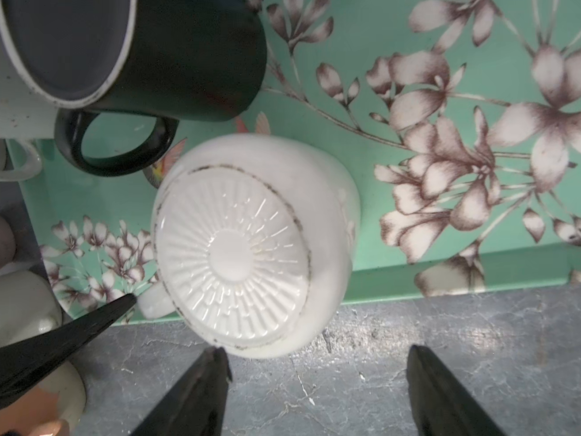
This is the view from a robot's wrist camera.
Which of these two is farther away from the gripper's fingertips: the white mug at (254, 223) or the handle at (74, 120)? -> handle
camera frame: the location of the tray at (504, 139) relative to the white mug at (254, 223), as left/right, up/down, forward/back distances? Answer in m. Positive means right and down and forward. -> [+0.123, -0.037, +0.053]
